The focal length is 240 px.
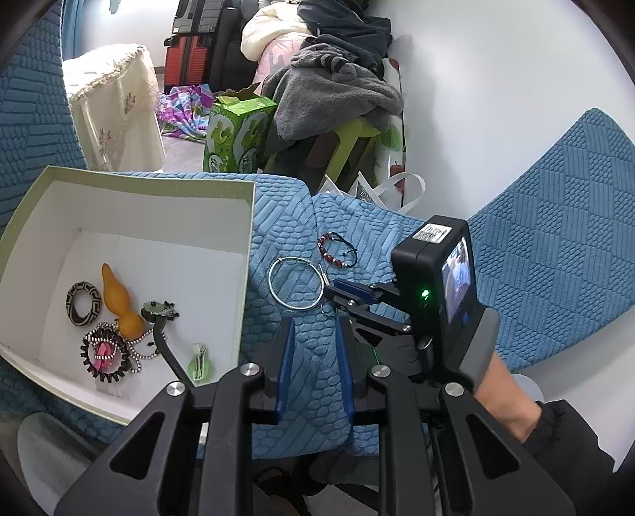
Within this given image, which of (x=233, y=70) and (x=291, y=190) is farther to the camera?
(x=233, y=70)

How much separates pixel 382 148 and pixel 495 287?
56.0 cm

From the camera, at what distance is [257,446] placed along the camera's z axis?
0.562 feet

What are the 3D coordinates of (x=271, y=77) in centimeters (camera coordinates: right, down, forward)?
(-14.3, -60.7, 62.6)

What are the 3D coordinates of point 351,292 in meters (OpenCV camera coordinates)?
(0.039, 0.032, 0.256)

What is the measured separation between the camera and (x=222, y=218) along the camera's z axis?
201 millimetres

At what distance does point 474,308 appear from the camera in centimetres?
16.1

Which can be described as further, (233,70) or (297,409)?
(233,70)

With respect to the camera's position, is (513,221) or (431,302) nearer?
(431,302)

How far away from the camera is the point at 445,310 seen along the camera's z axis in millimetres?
128

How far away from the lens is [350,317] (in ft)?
0.721

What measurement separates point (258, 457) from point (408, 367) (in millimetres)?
158

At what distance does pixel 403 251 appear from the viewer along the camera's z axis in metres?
0.136

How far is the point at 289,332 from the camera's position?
0.105 m

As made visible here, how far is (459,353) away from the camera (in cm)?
13.7

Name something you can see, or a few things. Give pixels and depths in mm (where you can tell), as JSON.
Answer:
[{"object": "green clip", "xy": [199, 363], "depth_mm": 189}, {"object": "orange gourd charm", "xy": [119, 302], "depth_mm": 173}, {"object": "green box", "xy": [238, 187], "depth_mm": 174}, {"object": "patterned ring", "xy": [83, 304]}]

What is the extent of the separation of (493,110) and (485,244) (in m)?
0.374

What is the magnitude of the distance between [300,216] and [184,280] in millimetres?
168
